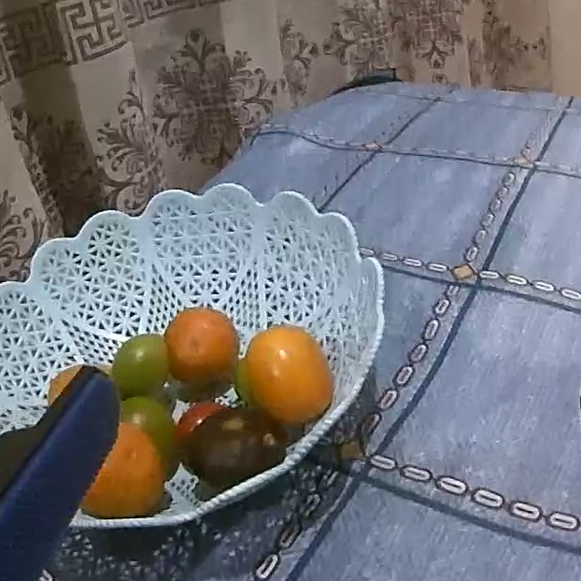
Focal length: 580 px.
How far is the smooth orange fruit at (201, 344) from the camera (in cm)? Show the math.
True size ~ 3.7 cm
Endpoints: (196, 307), (208, 383)
Size in the image = sqrt((208 - 196)**2 + (383 - 307)**2) = 77 px
Distance from the camera = focal length * true size / size in the image = 580 * 3.7 / 77 = 27.9 cm
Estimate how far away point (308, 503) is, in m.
0.21
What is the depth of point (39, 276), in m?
0.30
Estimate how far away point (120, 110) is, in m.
0.39
